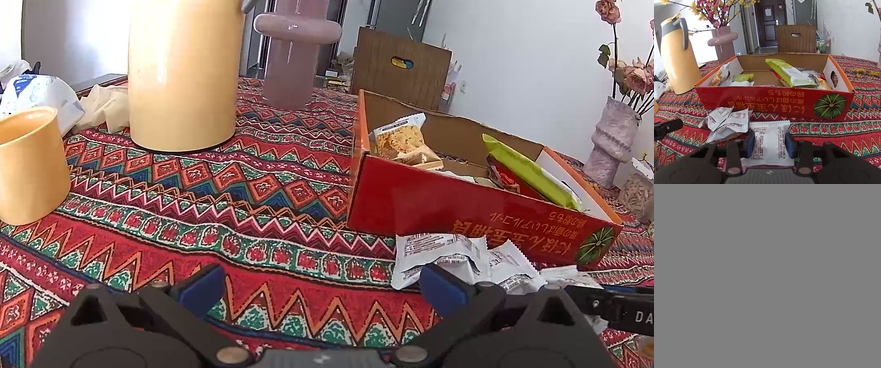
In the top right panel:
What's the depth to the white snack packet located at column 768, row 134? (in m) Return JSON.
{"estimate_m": 0.130}
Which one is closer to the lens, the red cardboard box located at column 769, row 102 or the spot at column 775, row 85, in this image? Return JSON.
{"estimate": "red cardboard box located at column 769, row 102"}
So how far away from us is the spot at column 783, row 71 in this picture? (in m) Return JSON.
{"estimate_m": 0.226}
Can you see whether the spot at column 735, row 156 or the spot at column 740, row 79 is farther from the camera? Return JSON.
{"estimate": "spot at column 740, row 79"}
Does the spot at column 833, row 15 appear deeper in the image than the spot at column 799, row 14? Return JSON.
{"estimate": false}
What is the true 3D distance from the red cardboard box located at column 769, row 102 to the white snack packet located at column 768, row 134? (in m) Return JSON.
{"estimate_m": 0.087}
